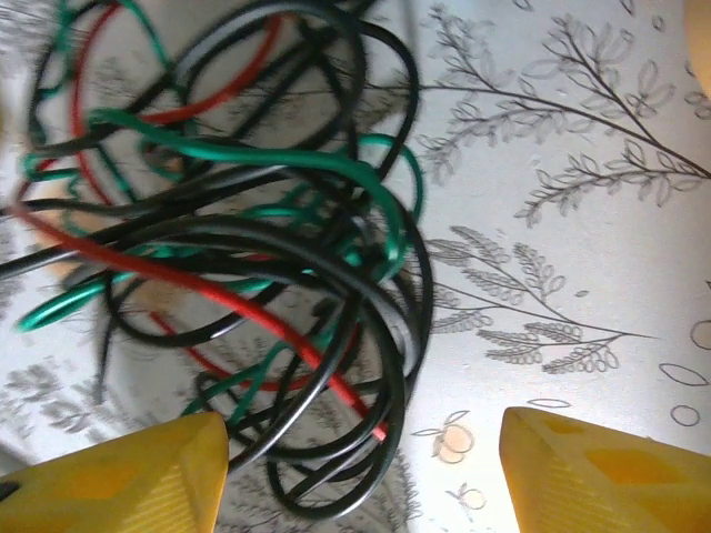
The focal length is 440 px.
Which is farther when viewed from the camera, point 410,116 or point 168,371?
point 168,371

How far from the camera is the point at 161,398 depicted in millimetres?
168

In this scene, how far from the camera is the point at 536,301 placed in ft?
0.40

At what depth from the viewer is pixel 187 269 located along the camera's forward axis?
10.5 centimetres

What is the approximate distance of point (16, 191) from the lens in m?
0.17

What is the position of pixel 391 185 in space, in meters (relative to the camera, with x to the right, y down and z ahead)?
(0.010, -0.024, 0.128)

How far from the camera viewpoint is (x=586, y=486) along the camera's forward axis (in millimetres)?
61

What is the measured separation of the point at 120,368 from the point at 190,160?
91 millimetres

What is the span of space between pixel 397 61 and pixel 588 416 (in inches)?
4.48

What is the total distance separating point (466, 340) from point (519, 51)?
3.16 inches

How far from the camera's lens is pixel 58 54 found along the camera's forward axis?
0.16 m

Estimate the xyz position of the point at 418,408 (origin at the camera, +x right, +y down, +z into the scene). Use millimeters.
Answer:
(19, 45, 136)

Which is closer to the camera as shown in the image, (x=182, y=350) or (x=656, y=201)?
(x=656, y=201)

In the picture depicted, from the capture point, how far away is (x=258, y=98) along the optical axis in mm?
137

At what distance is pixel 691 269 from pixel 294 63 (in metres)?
0.12

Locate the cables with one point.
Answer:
[257, 156]

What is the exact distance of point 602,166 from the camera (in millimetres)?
111

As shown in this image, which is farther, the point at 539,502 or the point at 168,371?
the point at 168,371
